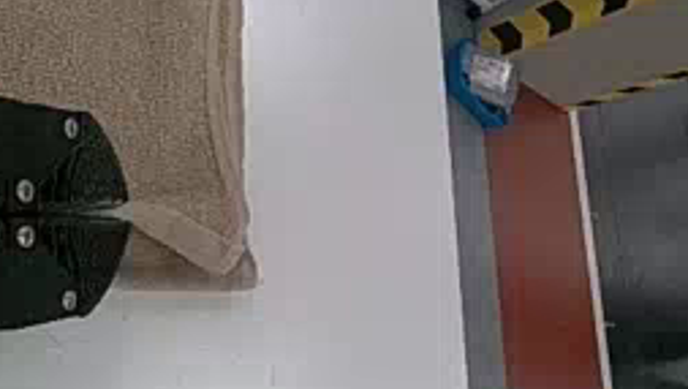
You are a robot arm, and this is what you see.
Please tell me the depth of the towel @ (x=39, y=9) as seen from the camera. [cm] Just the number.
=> 21
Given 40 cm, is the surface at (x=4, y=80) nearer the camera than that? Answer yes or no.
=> Yes.
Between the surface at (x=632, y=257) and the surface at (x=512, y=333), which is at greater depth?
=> surface at (x=632, y=257)
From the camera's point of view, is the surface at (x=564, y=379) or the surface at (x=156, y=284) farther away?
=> surface at (x=564, y=379)
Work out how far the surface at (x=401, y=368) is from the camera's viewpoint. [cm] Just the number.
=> 33
